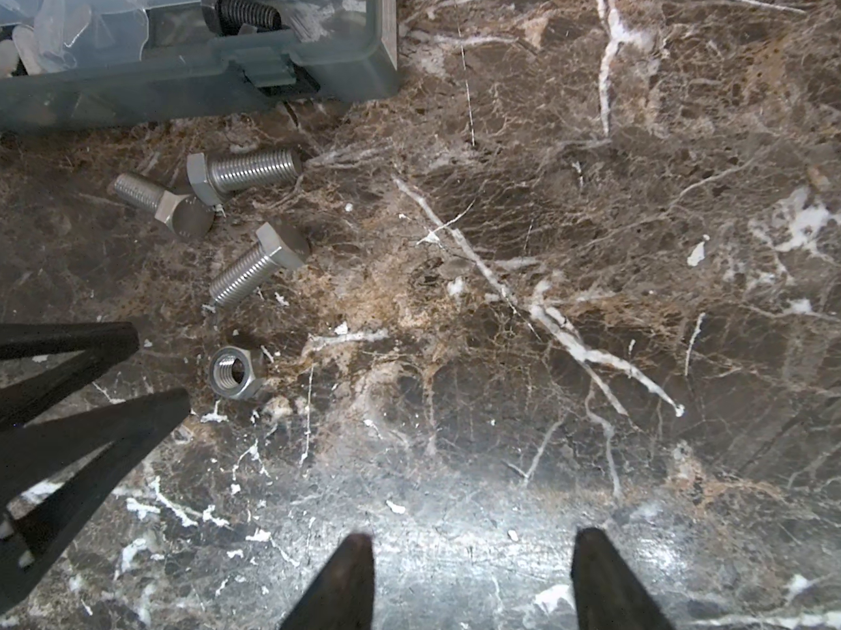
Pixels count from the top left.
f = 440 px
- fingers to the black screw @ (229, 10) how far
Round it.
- 26 centimetres.
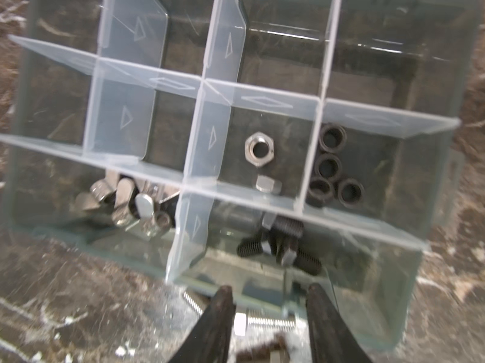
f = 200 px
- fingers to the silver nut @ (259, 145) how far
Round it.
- 11 centimetres.
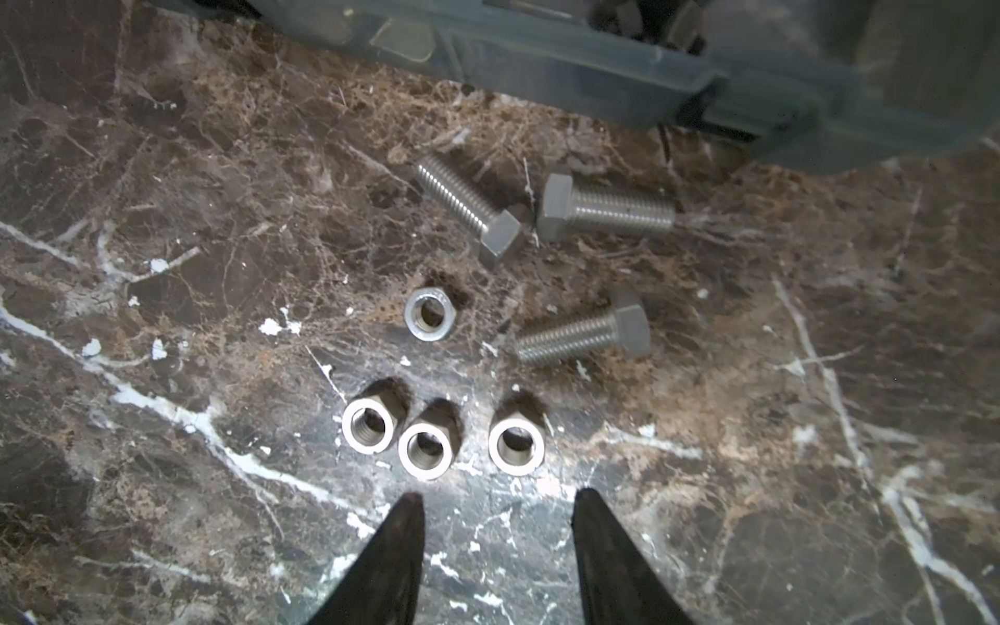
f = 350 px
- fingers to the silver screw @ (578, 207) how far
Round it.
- 10 centimetres.
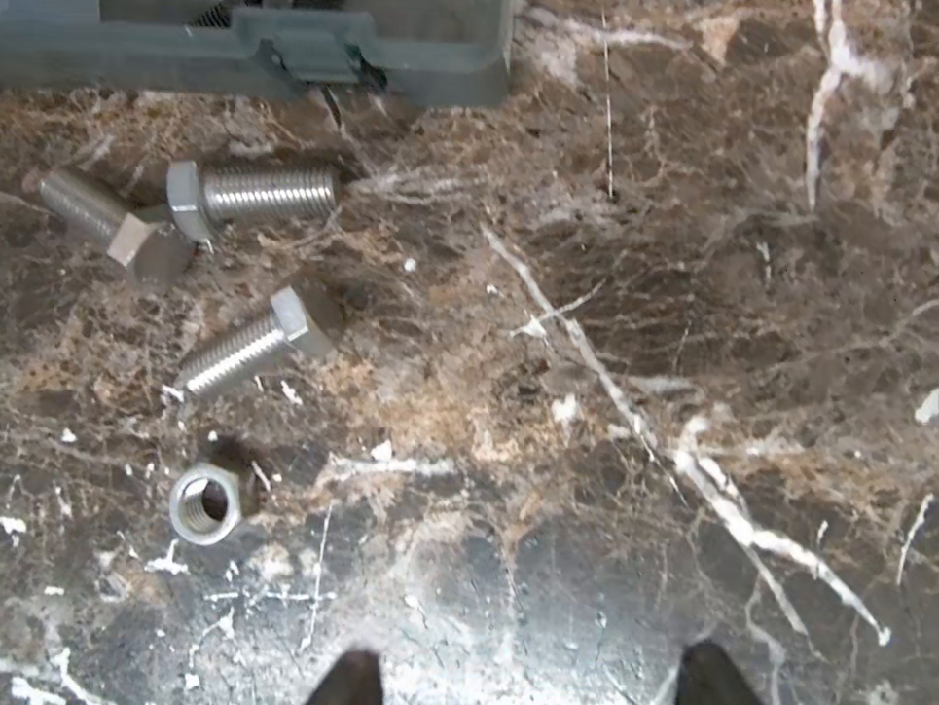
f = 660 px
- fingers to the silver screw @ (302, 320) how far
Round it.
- 13 centimetres.
